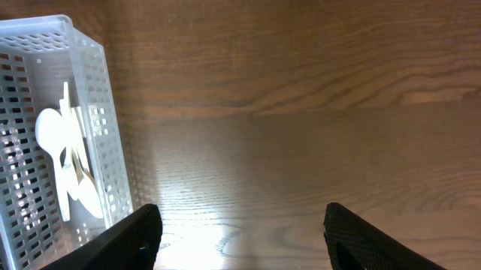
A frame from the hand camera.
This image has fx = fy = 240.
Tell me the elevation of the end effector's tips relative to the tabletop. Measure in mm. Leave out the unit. 272
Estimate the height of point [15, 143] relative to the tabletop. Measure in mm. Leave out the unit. 50
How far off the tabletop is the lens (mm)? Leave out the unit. 361
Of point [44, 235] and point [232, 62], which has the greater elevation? point [44, 235]
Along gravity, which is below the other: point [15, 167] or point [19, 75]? point [19, 75]
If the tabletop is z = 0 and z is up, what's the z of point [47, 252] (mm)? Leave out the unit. 38
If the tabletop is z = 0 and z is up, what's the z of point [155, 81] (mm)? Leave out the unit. 0
